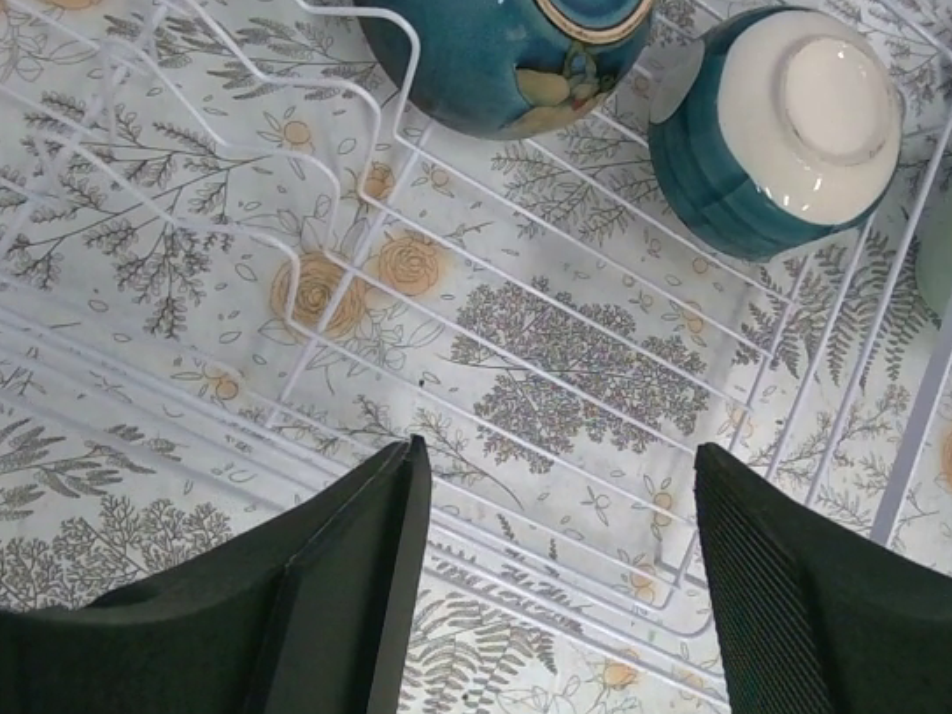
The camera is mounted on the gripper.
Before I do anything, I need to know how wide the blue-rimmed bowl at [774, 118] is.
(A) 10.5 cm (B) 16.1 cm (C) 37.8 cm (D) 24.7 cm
A
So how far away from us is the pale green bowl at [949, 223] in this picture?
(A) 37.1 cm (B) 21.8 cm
A
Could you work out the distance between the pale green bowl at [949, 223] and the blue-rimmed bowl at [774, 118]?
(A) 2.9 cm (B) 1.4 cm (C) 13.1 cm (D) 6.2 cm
C
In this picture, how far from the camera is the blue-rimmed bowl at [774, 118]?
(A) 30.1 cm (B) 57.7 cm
A
